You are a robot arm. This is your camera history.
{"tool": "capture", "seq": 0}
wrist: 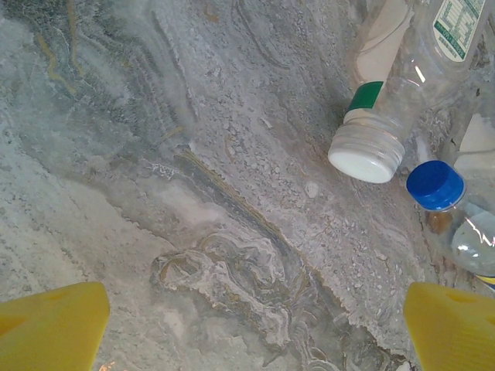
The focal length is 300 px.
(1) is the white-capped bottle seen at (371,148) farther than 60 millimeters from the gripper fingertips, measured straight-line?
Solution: Yep.
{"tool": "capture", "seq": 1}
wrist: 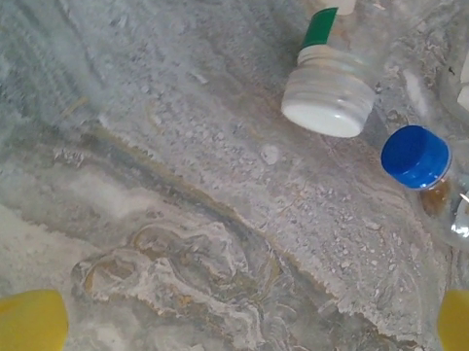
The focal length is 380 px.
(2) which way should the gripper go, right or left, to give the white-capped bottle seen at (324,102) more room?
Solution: Left.
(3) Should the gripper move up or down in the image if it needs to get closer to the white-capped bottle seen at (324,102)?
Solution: Up.
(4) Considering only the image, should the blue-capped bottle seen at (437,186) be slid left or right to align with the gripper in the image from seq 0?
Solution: Left.
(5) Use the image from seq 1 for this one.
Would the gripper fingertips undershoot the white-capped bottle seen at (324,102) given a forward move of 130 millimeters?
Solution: Nope.
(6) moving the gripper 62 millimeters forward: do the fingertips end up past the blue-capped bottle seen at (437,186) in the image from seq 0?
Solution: Nope.
